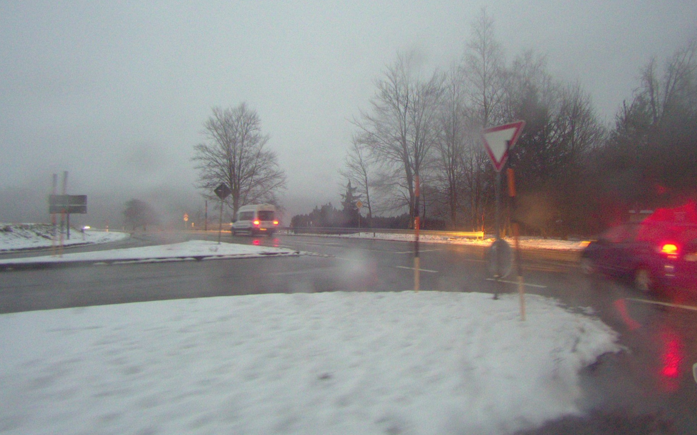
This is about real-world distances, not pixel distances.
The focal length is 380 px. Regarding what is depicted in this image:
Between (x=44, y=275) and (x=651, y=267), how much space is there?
40.6ft

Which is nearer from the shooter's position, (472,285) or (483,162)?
(483,162)

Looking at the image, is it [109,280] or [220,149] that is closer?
[109,280]

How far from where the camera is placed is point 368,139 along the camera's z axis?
1299 inches

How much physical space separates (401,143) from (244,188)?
21093 millimetres

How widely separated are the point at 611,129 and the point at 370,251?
93.9 ft

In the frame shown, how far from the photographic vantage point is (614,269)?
8756mm

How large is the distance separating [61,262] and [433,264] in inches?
406

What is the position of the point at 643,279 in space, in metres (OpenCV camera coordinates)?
(5.99, 1.21, 7.73)

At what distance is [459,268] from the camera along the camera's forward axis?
10955 millimetres

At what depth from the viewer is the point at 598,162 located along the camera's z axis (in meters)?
26.2

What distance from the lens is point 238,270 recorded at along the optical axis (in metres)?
9.08

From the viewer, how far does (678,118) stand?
29.7 metres

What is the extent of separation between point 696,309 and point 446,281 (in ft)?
14.2

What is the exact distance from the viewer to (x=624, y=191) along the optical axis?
101 feet

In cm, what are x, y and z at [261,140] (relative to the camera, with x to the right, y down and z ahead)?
(-1125, -950, 4841)

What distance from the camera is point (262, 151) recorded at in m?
46.4

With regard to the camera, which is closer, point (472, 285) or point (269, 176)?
point (472, 285)

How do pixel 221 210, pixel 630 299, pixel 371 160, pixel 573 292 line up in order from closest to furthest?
pixel 630 299, pixel 573 292, pixel 221 210, pixel 371 160

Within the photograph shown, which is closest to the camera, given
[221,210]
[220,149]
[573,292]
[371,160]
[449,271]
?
[573,292]

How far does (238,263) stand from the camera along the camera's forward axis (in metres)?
10.6

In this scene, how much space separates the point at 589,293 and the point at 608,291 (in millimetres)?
673

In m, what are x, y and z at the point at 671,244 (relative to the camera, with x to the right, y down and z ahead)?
(6.01, 0.48, 7.08)
